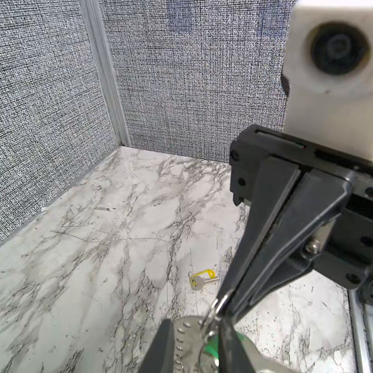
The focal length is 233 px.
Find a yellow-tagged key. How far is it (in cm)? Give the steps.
Position in the image: (202, 278)
Edge pixels: (190, 284), (215, 273)
Size in pixels = √((215 − 190)² + (284 − 273)²) = 27 px
True size ≈ 5.1 cm
Distance from the camera = focal length × true size ÷ size in pixels = 233 × 5.1 ÷ 27 = 44.0 cm
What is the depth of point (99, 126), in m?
0.80
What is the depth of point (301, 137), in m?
0.14
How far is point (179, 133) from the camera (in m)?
0.81
